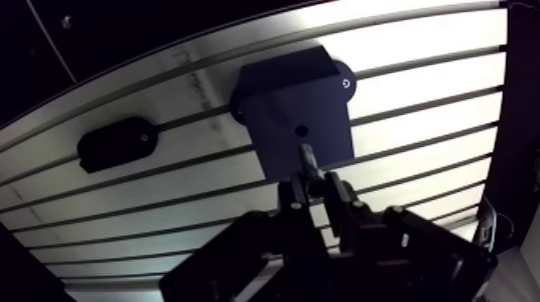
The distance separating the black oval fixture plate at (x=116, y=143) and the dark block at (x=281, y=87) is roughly 190 mm.
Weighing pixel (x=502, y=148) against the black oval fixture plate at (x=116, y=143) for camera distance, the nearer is the black oval fixture plate at (x=116, y=143).
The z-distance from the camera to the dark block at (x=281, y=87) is 207 mm.
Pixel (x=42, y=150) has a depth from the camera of 317 mm.
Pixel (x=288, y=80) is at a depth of 213 mm.
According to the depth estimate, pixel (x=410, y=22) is 236 mm from the camera.
